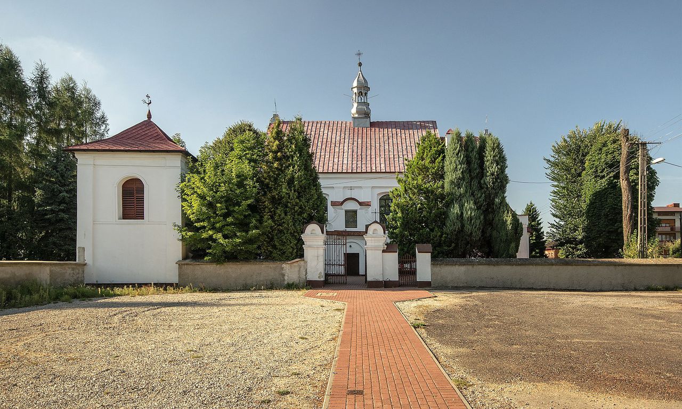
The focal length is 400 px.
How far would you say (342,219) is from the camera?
92.8 ft

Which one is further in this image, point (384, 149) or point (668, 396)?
point (384, 149)

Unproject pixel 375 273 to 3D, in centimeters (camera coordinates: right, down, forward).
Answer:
(151, 305, 1770)

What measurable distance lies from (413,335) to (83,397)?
5.55m

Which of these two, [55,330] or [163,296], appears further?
[163,296]

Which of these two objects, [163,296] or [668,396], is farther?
[163,296]

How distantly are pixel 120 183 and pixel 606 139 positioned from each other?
32337 millimetres

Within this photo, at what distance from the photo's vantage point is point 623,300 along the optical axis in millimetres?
13242

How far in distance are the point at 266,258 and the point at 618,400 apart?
15.3 meters

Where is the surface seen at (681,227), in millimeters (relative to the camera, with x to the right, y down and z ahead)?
(21955, 1493, 26047)

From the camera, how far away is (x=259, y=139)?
19750mm

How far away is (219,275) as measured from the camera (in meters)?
17.8

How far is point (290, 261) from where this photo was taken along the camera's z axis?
17359 mm

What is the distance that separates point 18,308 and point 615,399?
15319 mm

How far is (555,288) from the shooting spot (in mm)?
17750

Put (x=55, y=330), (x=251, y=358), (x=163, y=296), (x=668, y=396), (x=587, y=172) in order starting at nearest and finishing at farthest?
(x=668, y=396) < (x=251, y=358) < (x=55, y=330) < (x=163, y=296) < (x=587, y=172)

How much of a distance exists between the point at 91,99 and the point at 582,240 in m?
41.4

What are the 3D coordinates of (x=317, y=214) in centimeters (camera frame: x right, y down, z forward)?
(-113, 51, 1969)

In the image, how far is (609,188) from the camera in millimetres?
29141

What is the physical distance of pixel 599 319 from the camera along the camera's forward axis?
9.77 meters

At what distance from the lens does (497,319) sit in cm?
980

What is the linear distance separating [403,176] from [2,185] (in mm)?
26244

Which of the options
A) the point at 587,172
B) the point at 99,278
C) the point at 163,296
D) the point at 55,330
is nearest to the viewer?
the point at 55,330
